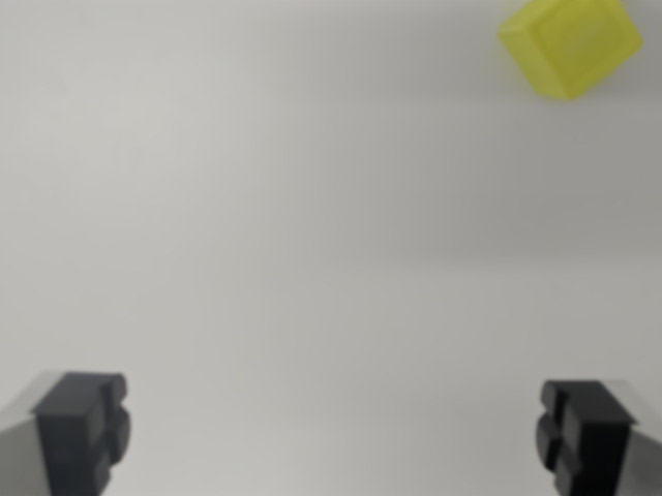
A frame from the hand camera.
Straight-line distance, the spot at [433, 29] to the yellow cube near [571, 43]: 0.09 metres.
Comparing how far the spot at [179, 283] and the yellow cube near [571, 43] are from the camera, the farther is the spot at [179, 283].
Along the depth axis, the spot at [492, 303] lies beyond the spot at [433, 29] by 0.07 metres.
